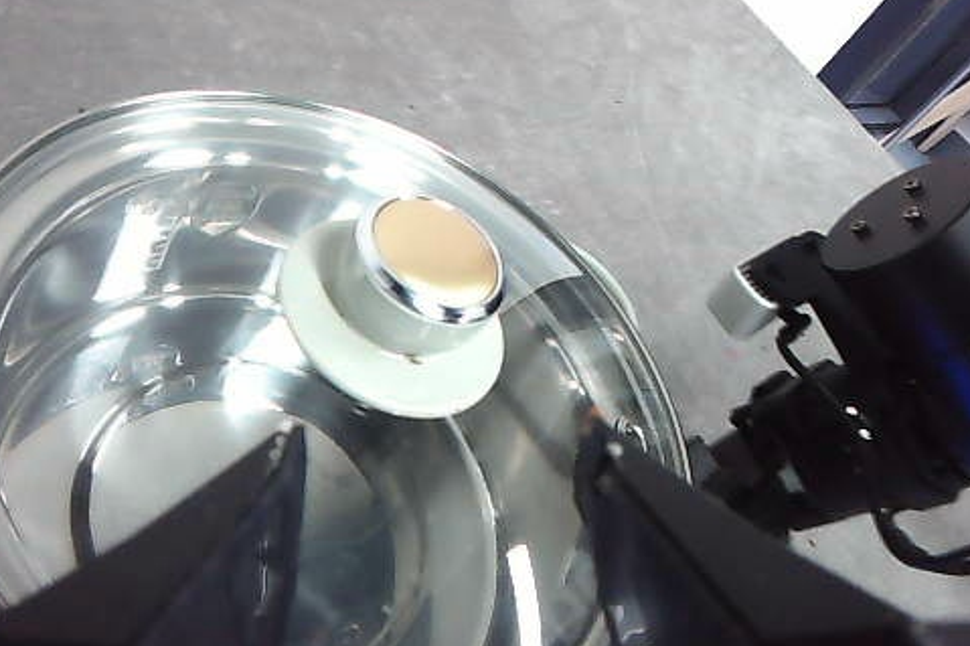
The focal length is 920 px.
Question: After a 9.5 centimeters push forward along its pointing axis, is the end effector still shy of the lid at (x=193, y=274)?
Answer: yes

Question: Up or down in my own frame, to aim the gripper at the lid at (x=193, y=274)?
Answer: Shift down.

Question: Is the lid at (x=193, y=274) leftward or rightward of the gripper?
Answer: Confirmed: left.

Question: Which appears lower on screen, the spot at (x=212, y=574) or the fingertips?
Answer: The spot at (x=212, y=574) is lower in the image.

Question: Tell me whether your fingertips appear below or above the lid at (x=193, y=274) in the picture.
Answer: In the picture, the fingertips are below the lid at (x=193, y=274).

